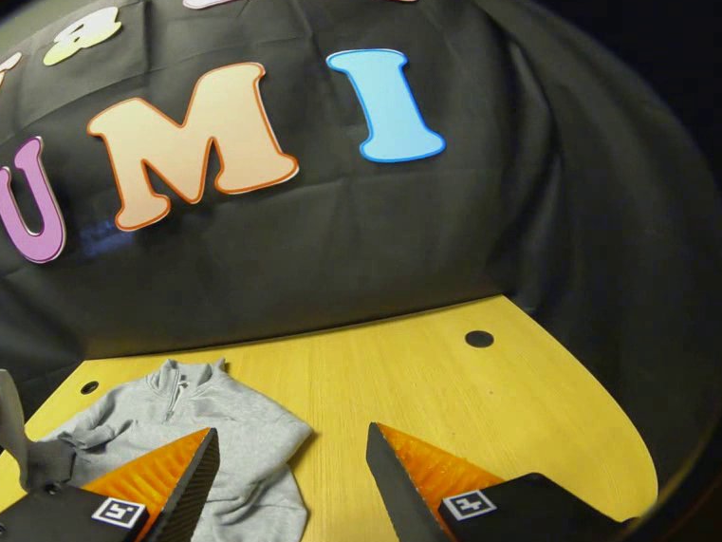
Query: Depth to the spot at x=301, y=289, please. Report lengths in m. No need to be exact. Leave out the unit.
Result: 0.59
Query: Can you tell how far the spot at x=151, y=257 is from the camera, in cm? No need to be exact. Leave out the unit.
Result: 51
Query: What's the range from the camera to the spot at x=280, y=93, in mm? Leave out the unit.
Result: 478
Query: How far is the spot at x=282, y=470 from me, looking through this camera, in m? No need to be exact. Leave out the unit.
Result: 0.28
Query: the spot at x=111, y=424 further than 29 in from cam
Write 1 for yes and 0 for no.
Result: 0
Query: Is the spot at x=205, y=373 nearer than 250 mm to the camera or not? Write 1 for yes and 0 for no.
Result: 0
